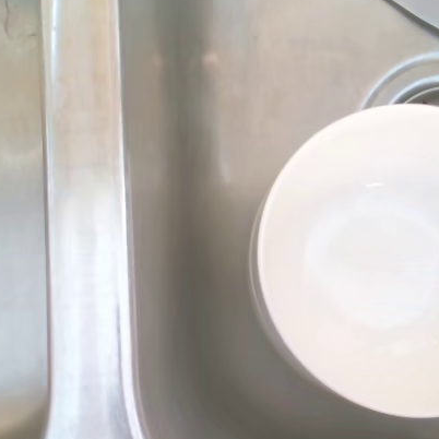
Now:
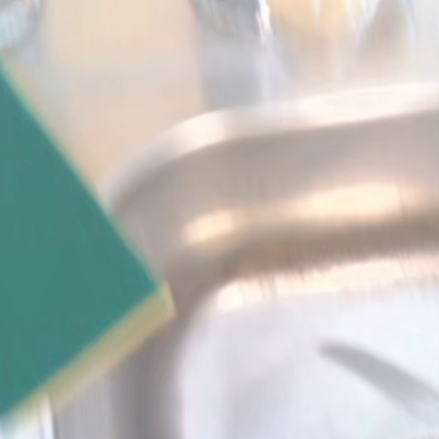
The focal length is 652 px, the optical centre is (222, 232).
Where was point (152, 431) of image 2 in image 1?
[181, 26]
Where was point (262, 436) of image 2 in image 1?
[283, 43]
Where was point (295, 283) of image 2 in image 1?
out of view
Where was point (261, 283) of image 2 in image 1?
out of view
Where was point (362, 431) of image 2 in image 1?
[377, 46]
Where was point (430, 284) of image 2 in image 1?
out of view
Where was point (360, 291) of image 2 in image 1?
out of view
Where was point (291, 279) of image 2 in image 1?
out of view
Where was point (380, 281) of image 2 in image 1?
out of view
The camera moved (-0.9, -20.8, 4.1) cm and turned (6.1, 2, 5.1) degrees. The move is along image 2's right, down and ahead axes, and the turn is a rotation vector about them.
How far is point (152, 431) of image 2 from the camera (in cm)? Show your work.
Match in image 1: (181, 26)
Lens distortion: small
With the camera's turn undone = (181, 26) rotated by (-6.1, -2, -5.1) degrees = (145, 105)
Disparity in y = 105 − 431 = -326 px
Pixels from centre = 105 − 232 = -127 px
Depth = (focal length × move down − pixels from centre × move ahead) / disparity = (652 × (-20.8) − (-127) × 4.1) / (-326) = (-13561.6 − (-520.7)) / (-326) = -13040.9 / (-326) = 40.0 cm
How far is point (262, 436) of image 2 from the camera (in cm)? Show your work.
Match in image 1: (283, 43)
Lens distortion: small
With the camera's turn undone = (283, 43) rotated by (-6.1, -2, -5.1) degrees = (245, 113)
Disparity in y = 113 − 436 = -323 px
Pixels from centre = 113 − 232 = -119 px
Depth = (focal length × move down − pixels from centre × move ahead) / disparity = (652 × (-20.8) − (-119) × 4.1) / (-323) = (-13561.6 − (-487.9)) / (-323) = -13073.7 / (-323) = 40.5 cm
